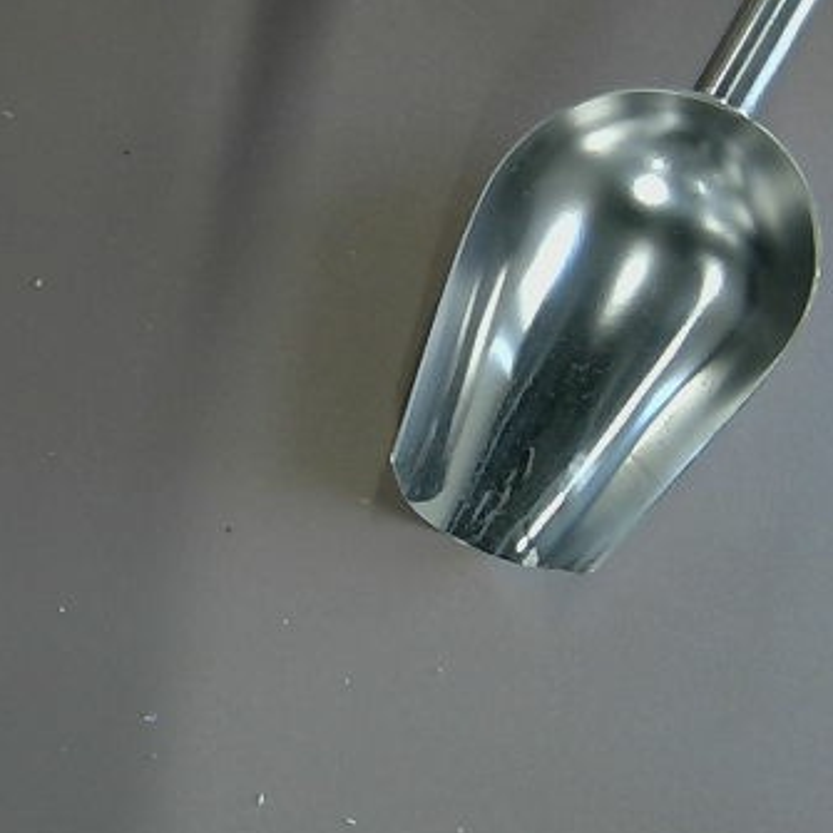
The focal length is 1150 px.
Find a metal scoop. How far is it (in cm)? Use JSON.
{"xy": [607, 341], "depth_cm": 33.9}
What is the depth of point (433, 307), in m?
0.360
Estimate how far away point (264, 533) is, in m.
0.358
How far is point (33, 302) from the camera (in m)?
0.358
